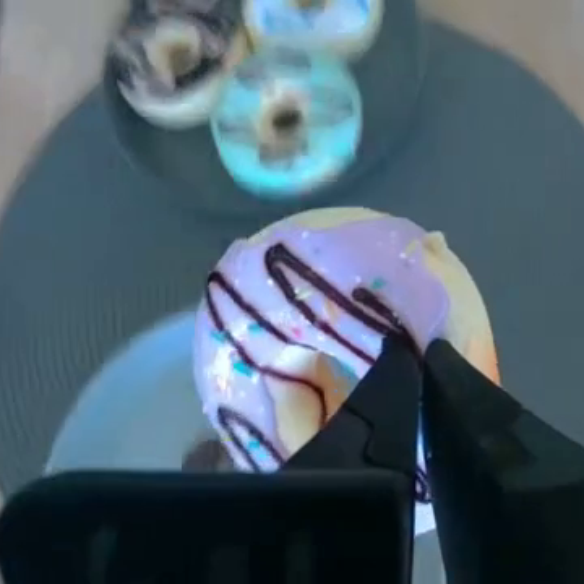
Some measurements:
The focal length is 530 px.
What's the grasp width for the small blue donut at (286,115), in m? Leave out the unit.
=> 0.081
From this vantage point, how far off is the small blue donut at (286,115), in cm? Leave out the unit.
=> 27.9
